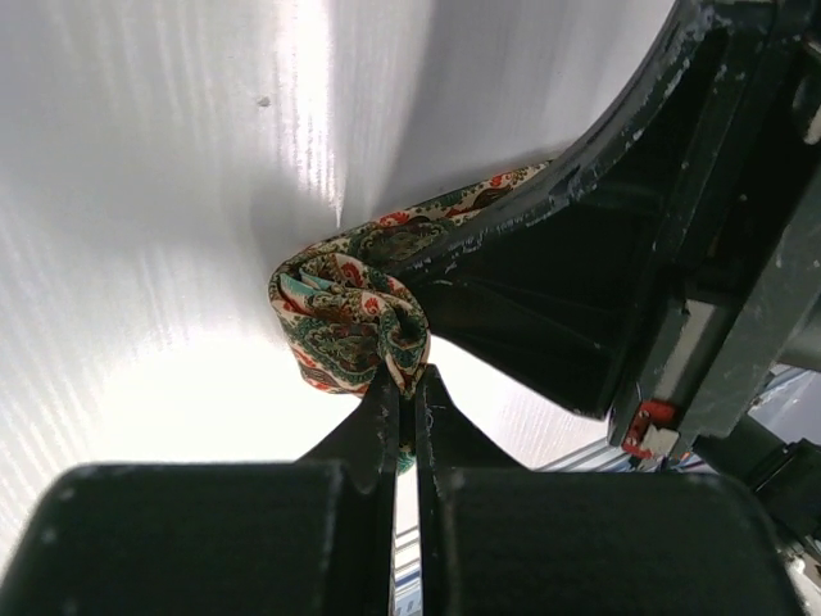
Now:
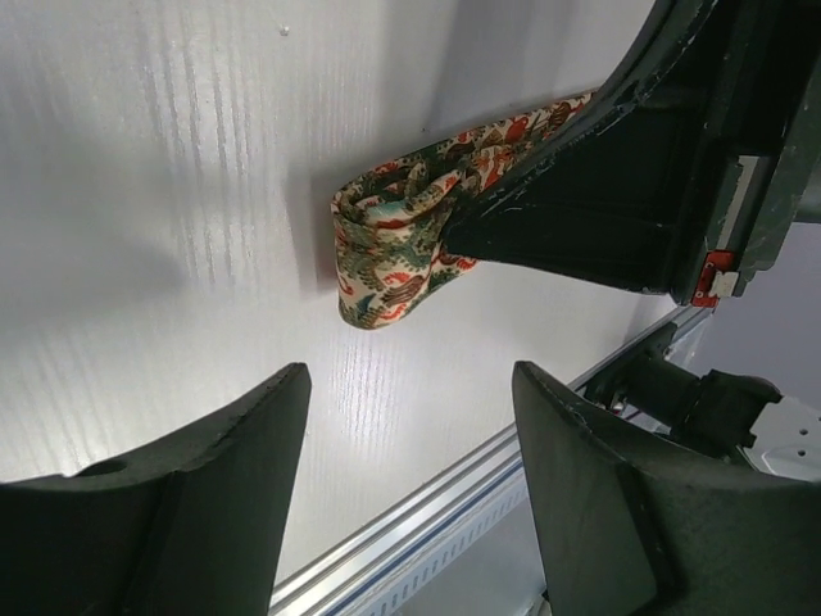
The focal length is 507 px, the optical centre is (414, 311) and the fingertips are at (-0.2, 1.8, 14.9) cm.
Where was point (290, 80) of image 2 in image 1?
[263, 145]
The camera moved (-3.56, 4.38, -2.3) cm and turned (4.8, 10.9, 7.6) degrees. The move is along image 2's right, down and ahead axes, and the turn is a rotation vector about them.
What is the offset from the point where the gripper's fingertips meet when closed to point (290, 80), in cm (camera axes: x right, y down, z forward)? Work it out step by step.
Same point in image 1: (263, 145)
Lens distortion: small
Without the rotation = (263, 145) rotated by (-4.8, -10.9, -7.6) degrees = (136, 208)
Disparity in x = 136 - 290 = -154 px
Pixels from centre = 136 - 414 = -278 px
Depth = (focal length * move right - pixels from centre * move ahead) / disparity = (507 * (-3.56) - (-278) * (-2.3)) / (-154) = (-1804.92 - 639.4) / (-154) = -2444.32 / (-154) = 15.9 cm
Right of the camera = (x - centre x) * depth / focal length = (290 - 414) * 15.9 / 507 = -3.9 cm
Down from the camera = (y - centre y) * depth / focal length = (80 - 311) * 15.9 / 507 = -7.2 cm
From the fingertips = (right, down, depth) - fingertips = (-3.9, -7.2, 15.9) - (-0.2, 1.8, 14.9) = (-3.7, -9.0, 1.0) cm
Between the fingers? no
